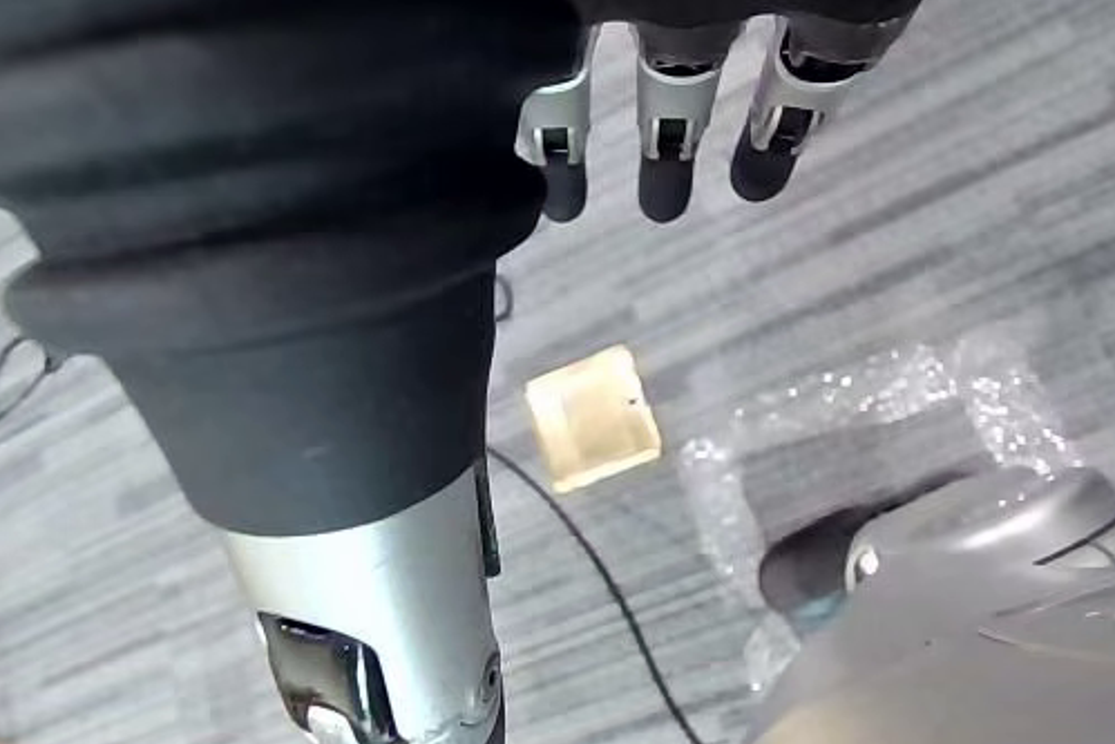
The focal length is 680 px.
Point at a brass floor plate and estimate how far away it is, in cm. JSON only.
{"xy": [595, 423], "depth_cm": 64.3}
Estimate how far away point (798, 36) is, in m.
0.11
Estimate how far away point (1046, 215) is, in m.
0.54
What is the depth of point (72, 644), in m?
0.83
